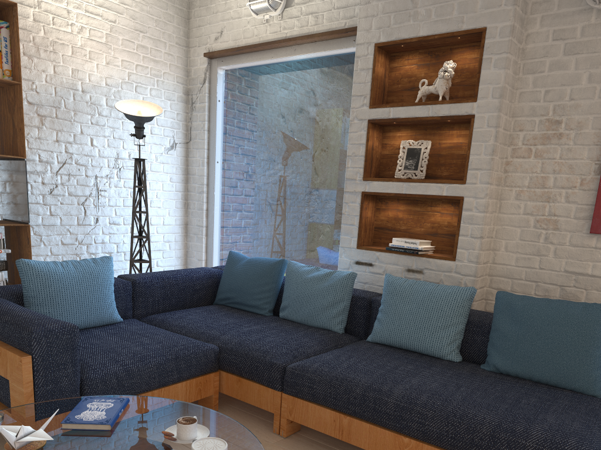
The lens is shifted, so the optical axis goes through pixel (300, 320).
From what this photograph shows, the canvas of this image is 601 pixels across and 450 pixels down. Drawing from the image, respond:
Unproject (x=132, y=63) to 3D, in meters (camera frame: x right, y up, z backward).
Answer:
(-1.31, 2.00, -3.98)

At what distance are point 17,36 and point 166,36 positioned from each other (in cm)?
149

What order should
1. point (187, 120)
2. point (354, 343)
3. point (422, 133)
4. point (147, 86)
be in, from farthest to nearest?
point (187, 120) → point (147, 86) → point (422, 133) → point (354, 343)

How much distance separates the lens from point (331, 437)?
2.65 metres

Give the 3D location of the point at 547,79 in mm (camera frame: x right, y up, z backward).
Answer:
(1318, 1289, -2733)

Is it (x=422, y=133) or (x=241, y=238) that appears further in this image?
(x=241, y=238)

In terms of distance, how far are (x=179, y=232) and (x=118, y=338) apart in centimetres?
216

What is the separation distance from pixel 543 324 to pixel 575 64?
1.40 metres

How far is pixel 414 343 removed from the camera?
2.71 m

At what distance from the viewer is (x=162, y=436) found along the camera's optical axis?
1.67 meters

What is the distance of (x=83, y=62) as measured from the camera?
12.1ft

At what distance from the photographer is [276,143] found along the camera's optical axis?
13.3ft

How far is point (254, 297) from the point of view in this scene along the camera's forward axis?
343 cm

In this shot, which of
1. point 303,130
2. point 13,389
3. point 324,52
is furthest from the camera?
point 303,130

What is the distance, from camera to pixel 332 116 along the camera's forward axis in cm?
369

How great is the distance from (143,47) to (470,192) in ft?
9.37

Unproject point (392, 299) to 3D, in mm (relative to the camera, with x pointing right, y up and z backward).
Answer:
(509, 114, -2837)

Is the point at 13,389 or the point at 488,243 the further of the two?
the point at 488,243

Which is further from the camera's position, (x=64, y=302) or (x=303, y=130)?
(x=303, y=130)

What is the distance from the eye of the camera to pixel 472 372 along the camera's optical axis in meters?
2.46

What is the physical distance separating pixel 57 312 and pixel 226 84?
259 cm

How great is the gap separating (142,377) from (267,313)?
1.17 meters

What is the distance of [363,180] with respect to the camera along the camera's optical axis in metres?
3.31
